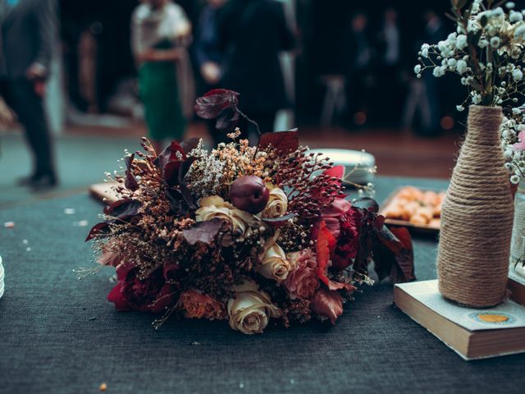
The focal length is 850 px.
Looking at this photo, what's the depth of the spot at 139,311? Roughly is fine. 101 centimeters
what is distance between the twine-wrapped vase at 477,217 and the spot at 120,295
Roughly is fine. 42 centimeters
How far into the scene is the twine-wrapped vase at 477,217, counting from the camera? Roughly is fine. 94 centimeters
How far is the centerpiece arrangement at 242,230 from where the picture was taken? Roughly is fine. 95 centimeters
